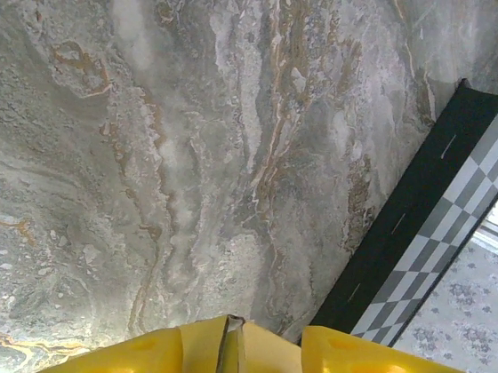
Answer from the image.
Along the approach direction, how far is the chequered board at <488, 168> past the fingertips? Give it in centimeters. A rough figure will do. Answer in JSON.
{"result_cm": 26}
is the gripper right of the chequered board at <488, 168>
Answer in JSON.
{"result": false}
